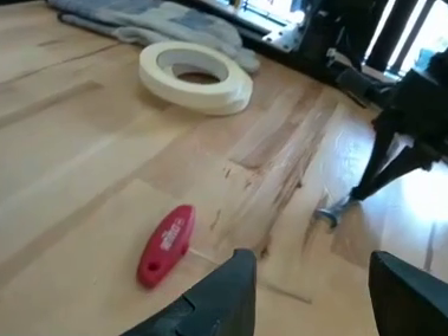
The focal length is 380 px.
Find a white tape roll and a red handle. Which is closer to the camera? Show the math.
White tape roll: pixel (168, 58), depth ≈ 45.1 cm
Red handle: pixel (166, 250), depth ≈ 26.6 cm
Comparison: 26.6 < 45.1
Closer to the camera: red handle
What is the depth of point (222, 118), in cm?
44.3
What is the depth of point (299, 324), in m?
0.272
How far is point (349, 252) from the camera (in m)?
0.342
